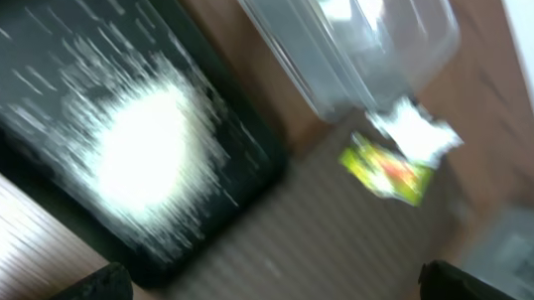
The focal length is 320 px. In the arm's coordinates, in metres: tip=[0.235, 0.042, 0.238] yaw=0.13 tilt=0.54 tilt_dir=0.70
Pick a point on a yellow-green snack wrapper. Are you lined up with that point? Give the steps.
Yellow-green snack wrapper: at (395, 178)
Going straight down, the gripper lands at: (156, 159)
Error right in the image ≈ 0.304 m
Error up in the image ≈ -0.042 m
Image right, in the arm's axes = (cos(yaw), sin(yaw)) = (cos(0.13), sin(0.13)) = (0.992, 0.130)
Image up, in the arm's axes = (-sin(yaw), cos(yaw)) = (-0.130, 0.992)
Move = error right · image right + error up · image up = 0.304 · (0.992, 0.130) + (-0.042) · (-0.130, 0.992) = (0.307, -0.002) m
Goal = tip + move = (0.235, 0.042) + (0.307, -0.002) = (0.542, 0.040) m
Distance to move = √(0.307² + (-0.002)²) = 0.307 m
Lined up (within 0.02 m)? 0.307 ≥ 0.02, so no
